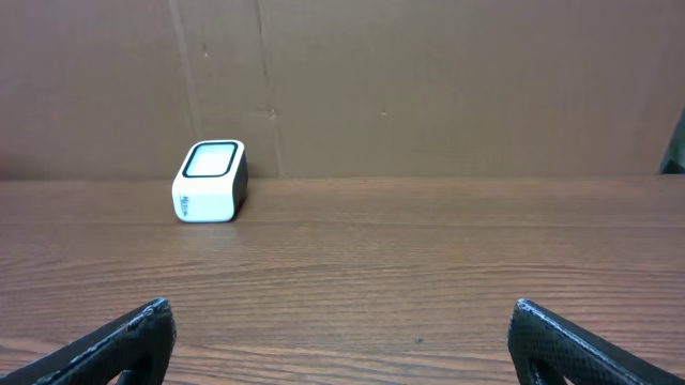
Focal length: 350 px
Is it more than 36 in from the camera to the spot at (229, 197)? No.
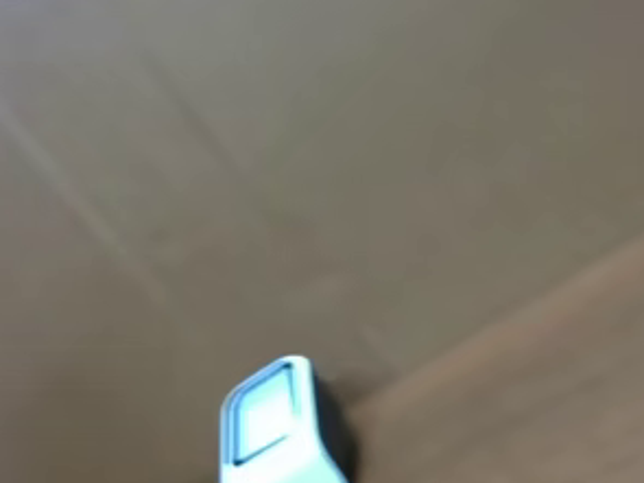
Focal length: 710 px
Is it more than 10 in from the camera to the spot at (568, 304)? Yes.
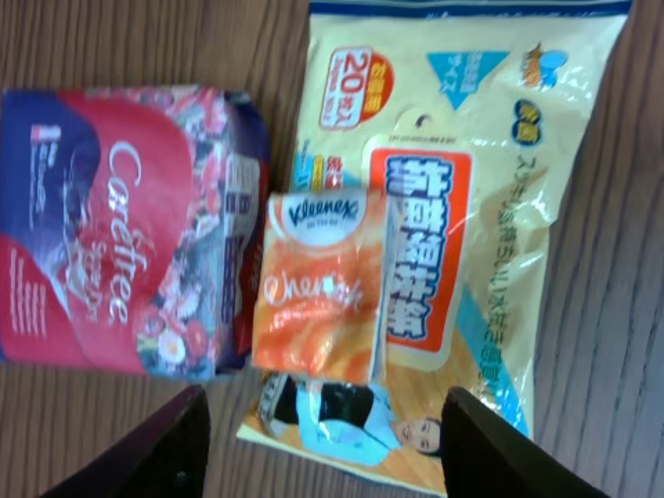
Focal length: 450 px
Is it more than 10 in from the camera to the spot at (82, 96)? No.
